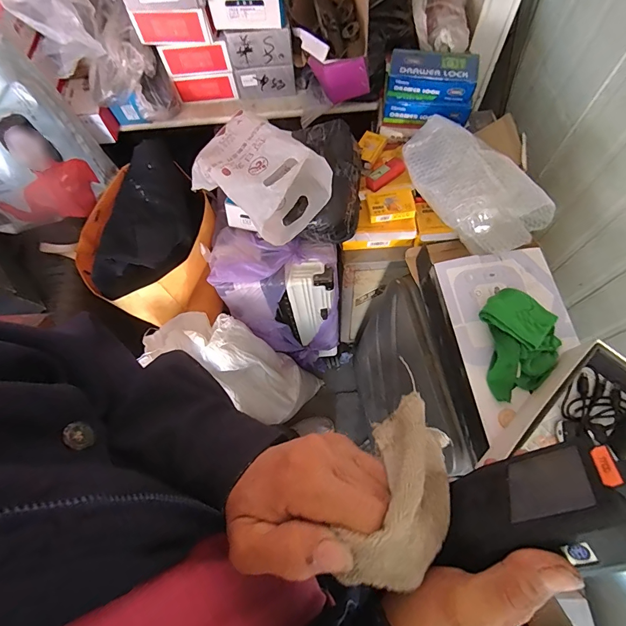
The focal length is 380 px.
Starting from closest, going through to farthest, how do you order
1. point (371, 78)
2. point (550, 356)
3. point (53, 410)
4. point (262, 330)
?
point (53, 410)
point (550, 356)
point (371, 78)
point (262, 330)

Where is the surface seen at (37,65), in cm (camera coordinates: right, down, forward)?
(-50.8, -45.5, 69.2)

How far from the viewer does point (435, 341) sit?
71.0cm

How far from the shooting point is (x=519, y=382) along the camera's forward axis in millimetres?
584

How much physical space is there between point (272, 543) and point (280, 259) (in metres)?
0.626

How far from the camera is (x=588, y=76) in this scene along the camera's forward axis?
695mm

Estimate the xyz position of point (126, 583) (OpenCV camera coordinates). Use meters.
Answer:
(-0.088, 0.127, 0.176)

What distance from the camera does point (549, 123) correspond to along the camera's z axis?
0.805 m

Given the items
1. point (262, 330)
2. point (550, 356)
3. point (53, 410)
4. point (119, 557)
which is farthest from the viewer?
point (262, 330)

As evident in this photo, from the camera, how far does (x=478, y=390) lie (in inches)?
23.87

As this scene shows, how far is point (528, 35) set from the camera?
2.680 feet

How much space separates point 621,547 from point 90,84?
1000 mm

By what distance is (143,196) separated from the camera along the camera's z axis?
728 millimetres

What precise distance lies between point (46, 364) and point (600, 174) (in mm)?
879

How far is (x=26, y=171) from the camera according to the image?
2.198ft

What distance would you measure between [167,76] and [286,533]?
862mm

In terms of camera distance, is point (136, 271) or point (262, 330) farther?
point (262, 330)

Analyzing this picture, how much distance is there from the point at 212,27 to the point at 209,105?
0.169m

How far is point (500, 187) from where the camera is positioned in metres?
0.637

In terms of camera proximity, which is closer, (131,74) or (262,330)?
(131,74)

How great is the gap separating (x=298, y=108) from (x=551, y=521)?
0.872 meters

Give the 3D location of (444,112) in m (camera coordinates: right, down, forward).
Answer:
(0.261, -0.400, 0.748)

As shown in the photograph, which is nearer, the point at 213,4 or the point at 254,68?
the point at 213,4
